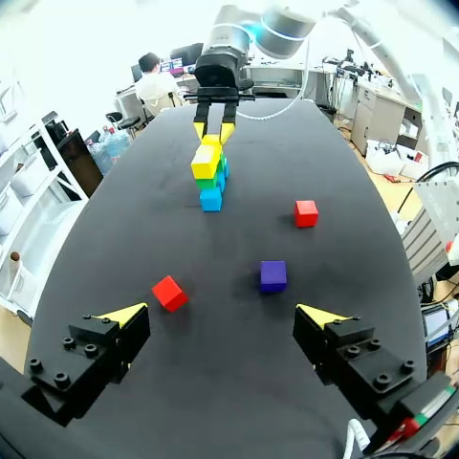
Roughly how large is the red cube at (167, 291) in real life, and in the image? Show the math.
Actual size: about 4.2 cm
Edges: (159, 281), (179, 307)
Size in the image = sqrt((179 - 159)^2 + (307 - 281)^2) = 33 px
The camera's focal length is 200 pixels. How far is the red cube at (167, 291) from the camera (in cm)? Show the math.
Depth = focal length * actual size / size in the image = 200 * 4.2 / 33 = 25.5 cm
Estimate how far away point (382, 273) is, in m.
0.229
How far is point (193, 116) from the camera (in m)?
0.668
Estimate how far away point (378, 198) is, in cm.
31.7
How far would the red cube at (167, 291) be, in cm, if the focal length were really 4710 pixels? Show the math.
Depth = focal length * actual size / size in the image = 4710 * 4.2 / 33 = 599.5 cm
